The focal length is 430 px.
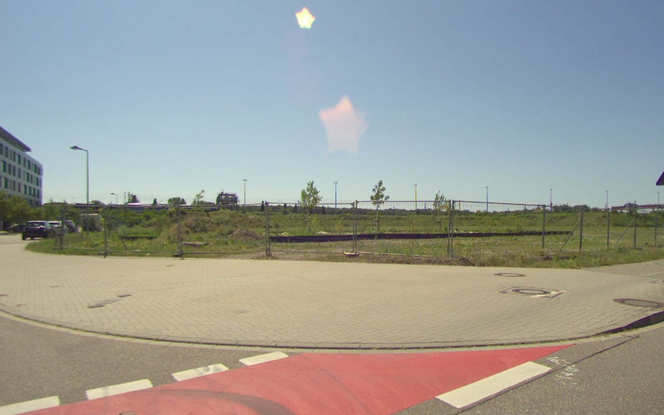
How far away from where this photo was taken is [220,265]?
1331 centimetres

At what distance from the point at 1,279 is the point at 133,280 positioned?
3.90m

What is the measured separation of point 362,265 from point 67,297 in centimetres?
731

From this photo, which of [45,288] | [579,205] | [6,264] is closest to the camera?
[45,288]

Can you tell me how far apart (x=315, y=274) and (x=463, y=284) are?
3751mm

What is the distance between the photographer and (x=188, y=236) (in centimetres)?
2265

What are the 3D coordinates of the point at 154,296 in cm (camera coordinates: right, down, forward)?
(-343, 165, 830)

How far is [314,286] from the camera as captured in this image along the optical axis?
8.80 meters

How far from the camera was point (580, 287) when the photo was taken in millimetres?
8357

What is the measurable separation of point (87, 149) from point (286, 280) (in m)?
34.0

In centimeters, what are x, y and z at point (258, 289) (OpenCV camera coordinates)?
(-148, 160, 868)

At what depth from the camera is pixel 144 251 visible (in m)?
16.9

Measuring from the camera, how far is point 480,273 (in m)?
10.7

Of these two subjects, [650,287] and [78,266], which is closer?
[650,287]

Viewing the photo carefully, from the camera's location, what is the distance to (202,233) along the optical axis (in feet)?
76.4

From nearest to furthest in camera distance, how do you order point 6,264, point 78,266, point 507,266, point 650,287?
point 650,287, point 507,266, point 78,266, point 6,264

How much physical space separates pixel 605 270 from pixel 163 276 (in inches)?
460

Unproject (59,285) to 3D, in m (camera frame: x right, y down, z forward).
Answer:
(-6.46, 1.79, 10.23)

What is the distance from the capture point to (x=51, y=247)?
19404mm

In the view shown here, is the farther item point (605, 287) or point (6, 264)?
point (6, 264)

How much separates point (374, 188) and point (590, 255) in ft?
110

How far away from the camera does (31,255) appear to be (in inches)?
675
